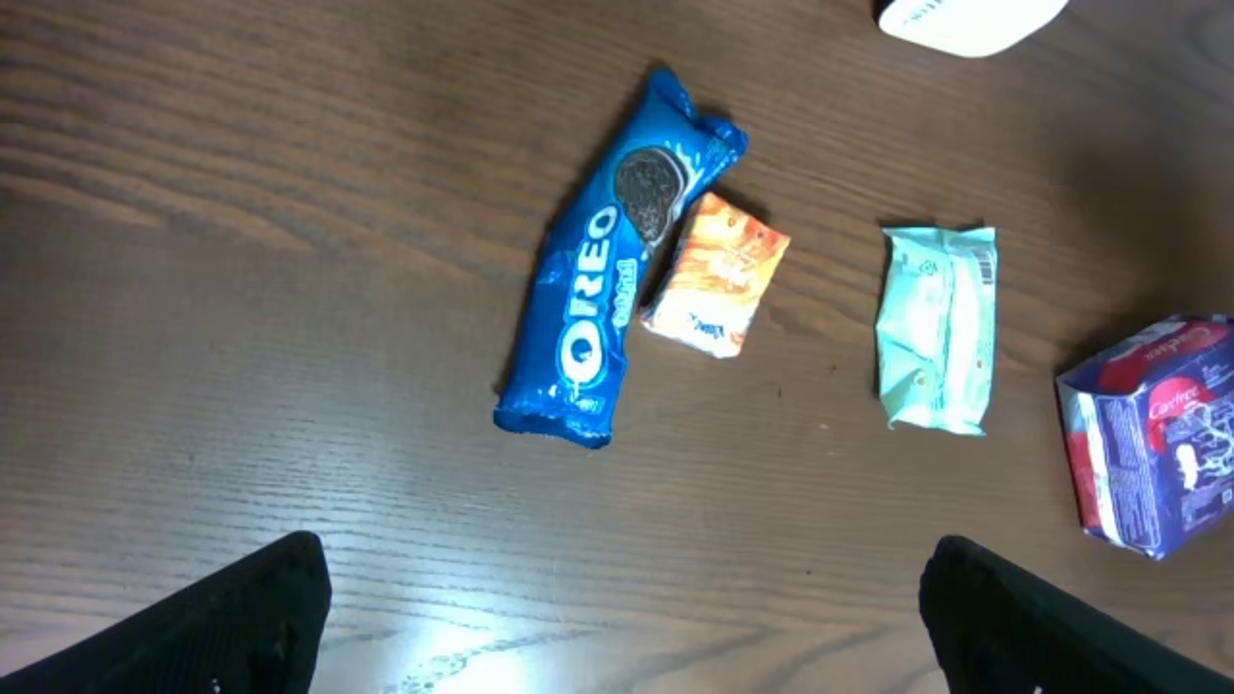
Query: The arm nudges the mint-green packet at (936, 315) directly toward the blue Oreo pack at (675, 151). In which image direction does the mint-green packet at (936, 315) move, right or left?
Result: left
Query: If the photo were rotated 180 degrees, which side would the mint-green packet at (936, 315) end up on, left or right?
Result: left
